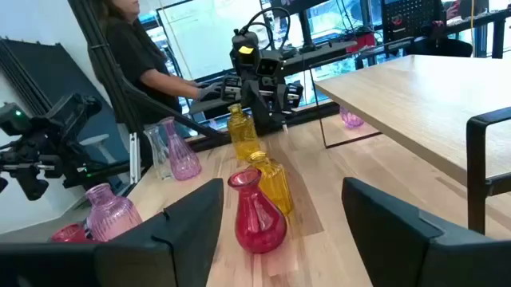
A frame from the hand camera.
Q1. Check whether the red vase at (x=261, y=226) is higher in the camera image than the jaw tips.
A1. No.

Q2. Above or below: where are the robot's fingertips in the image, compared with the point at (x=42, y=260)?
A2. Above.

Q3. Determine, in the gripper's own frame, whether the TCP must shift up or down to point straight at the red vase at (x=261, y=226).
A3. Down.

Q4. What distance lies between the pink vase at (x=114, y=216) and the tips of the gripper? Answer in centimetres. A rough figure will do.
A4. 32 cm.

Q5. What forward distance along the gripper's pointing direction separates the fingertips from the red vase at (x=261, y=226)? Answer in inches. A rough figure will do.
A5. 6 in.

